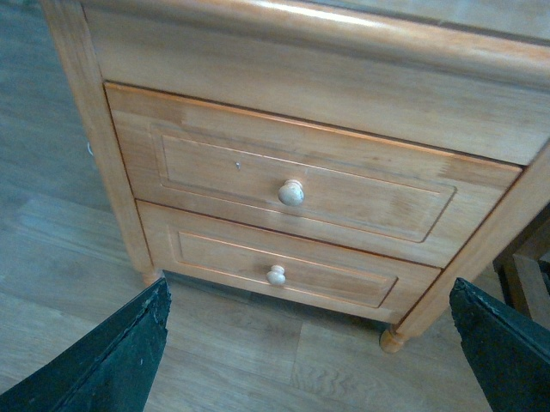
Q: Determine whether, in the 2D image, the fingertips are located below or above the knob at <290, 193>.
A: below
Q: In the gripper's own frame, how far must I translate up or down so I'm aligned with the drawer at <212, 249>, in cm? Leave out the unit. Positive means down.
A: 20.1
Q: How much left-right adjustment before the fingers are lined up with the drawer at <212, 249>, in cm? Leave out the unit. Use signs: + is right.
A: -9.2
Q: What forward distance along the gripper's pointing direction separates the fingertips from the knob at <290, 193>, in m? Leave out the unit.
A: 0.216
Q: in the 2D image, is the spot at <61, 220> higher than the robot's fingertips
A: yes
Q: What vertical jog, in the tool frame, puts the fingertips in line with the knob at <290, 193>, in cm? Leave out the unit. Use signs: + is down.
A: 8.1
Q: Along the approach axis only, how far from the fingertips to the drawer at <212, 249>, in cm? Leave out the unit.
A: 28.9
